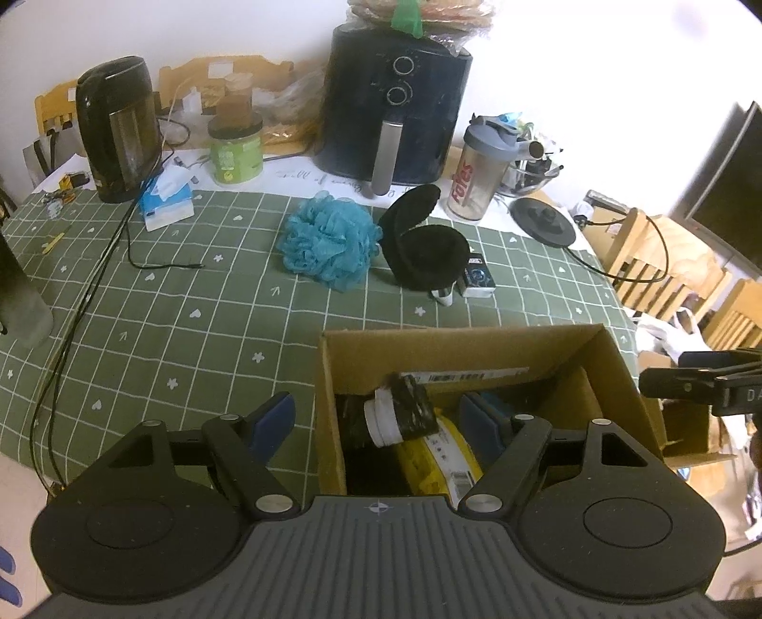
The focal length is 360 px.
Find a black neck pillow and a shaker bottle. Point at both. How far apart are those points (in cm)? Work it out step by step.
Black neck pillow: pixel (427, 258), depth: about 50.2 cm
Shaker bottle: pixel (493, 144), depth: about 46.9 cm
Difference across the image: about 20.4 cm
Depth difference = 50.2 - 46.9 = 3.3 cm
Total distance = sqrt(difference across the image^2 + depth difference^2) = sqrt(20.4^2 + 3.3^2) = 20.7 cm
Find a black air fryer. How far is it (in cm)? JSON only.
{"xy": [395, 86], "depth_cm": 47.0}
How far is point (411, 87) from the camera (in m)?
0.47
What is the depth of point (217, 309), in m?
0.42
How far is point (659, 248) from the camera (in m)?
0.59
